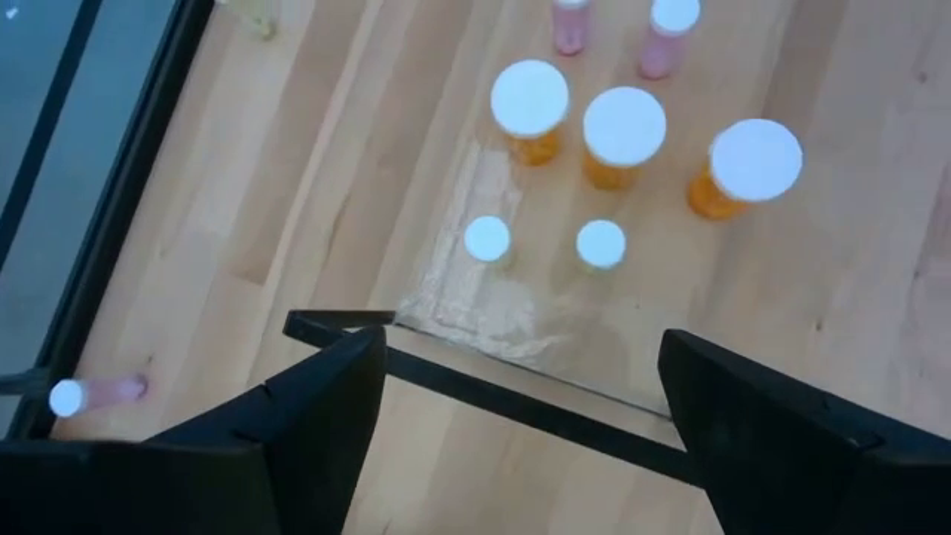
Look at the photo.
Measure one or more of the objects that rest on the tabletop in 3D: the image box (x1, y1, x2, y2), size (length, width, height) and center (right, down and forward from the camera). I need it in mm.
orange pill bottle: [687, 119, 804, 220]; [46, 44, 109]; [159, -51, 309] mm
orange pill bottle: [582, 86, 666, 189]; [46, 43, 109]; [92, -73, 322] mm
orange pill bottle: [490, 59, 569, 165]; [44, 43, 109]; [39, -92, 333] mm
pink vial: [49, 374, 147, 418]; [26, 24, 64]; [-298, 100, 385] mm

